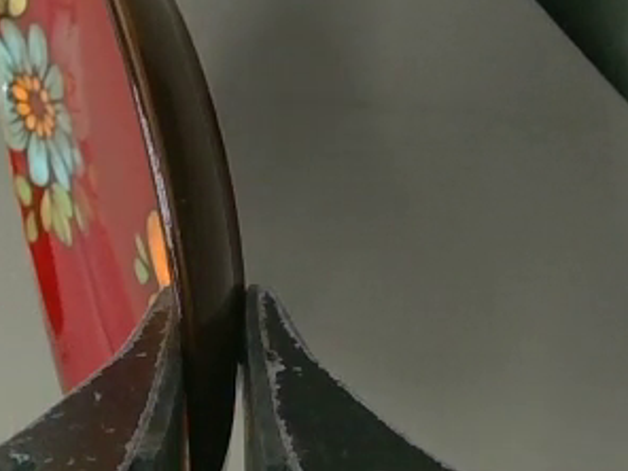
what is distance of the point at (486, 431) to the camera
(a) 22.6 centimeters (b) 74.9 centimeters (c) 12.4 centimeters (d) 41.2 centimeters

(a) 22.6 centimeters

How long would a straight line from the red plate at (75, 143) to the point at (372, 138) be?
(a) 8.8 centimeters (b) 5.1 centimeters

(a) 8.8 centimeters

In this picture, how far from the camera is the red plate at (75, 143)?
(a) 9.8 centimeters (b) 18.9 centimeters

(b) 18.9 centimeters

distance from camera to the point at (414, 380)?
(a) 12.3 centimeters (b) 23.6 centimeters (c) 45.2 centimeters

(b) 23.6 centimeters

